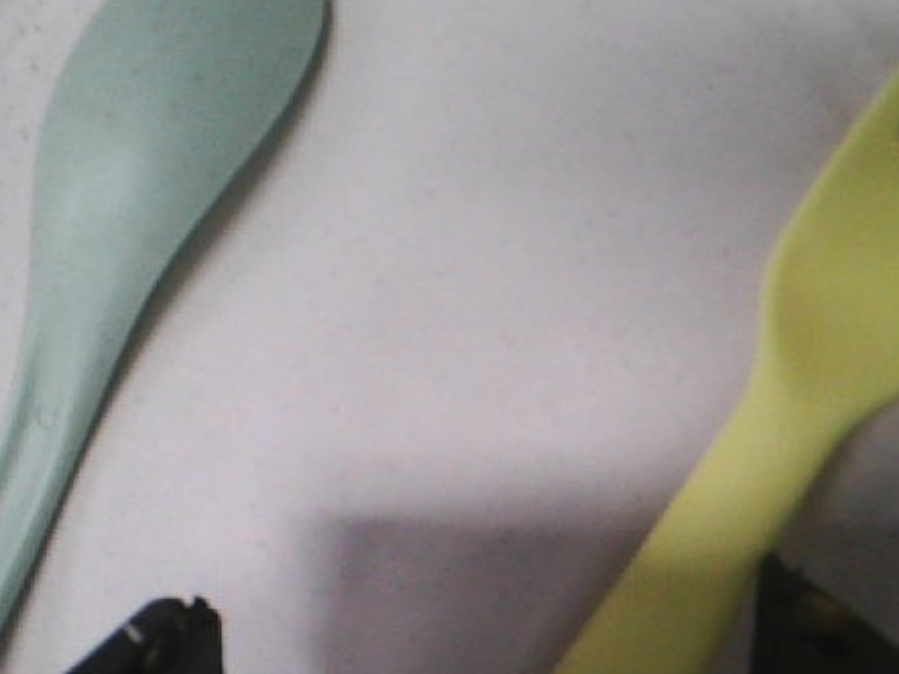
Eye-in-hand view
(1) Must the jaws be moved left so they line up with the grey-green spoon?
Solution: Yes
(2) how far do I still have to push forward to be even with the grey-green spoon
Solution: ~58 mm
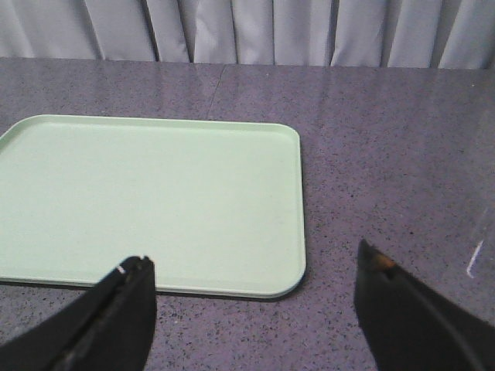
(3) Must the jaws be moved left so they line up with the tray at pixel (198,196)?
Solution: Yes
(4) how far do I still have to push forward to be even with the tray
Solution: ~274 mm
